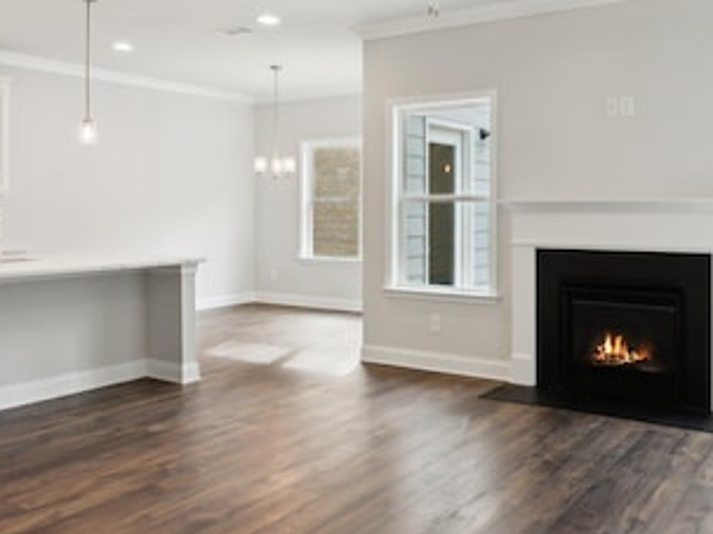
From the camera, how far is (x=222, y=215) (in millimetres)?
10023

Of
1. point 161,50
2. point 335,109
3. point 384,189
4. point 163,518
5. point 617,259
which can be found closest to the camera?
point 163,518

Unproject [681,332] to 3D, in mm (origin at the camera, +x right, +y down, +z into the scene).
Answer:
(2091, 421, 4749)

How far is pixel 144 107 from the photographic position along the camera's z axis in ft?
29.4

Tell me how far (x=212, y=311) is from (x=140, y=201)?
1615 mm

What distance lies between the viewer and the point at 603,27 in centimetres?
499

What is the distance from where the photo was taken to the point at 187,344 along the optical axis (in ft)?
18.7

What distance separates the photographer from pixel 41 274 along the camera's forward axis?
459 centimetres

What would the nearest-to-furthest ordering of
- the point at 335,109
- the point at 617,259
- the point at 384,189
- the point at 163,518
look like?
the point at 163,518 → the point at 617,259 → the point at 384,189 → the point at 335,109

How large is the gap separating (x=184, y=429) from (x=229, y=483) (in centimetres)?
98

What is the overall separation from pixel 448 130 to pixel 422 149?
0.29 meters

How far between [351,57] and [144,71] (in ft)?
8.18

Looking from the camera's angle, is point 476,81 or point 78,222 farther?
point 78,222

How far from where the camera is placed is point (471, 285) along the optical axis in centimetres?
598

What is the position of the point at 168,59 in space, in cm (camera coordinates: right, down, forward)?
(-189, -212, 780)

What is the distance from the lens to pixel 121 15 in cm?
601

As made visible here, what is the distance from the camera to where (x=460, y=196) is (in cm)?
594

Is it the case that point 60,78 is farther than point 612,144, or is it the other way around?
point 60,78

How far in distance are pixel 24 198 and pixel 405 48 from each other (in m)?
4.25

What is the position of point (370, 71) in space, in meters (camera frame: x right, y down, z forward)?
(0.13, -1.62, 6.21)

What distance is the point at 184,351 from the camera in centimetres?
569

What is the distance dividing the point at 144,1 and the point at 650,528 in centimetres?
478

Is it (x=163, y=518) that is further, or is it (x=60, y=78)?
(x=60, y=78)
